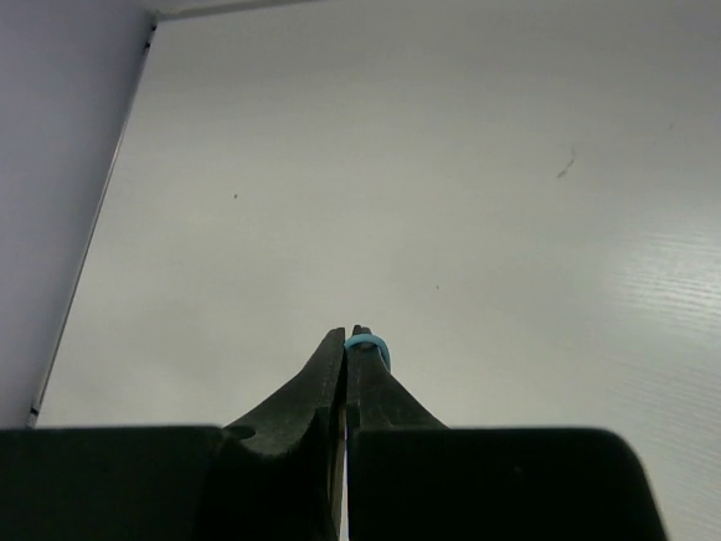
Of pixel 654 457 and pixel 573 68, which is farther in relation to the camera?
pixel 573 68

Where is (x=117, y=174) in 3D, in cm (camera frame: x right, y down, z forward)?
(-35.7, -14.1, 72.2)

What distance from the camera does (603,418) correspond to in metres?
0.35

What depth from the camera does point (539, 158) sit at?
0.41 metres

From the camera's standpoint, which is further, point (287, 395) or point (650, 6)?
point (650, 6)

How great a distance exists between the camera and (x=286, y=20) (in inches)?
23.67

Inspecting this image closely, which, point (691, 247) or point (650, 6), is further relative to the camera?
point (650, 6)

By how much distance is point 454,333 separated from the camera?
0.42m

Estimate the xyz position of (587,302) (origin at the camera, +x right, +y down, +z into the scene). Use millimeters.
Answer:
(172, 24, 367)

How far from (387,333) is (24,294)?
23.70 inches

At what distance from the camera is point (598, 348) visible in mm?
357

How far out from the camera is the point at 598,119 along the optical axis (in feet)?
1.27

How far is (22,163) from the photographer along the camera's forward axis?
699 millimetres

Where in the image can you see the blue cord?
[366, 338]

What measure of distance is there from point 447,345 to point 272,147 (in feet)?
1.02

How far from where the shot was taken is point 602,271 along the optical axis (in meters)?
0.37

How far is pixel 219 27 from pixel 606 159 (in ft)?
1.76
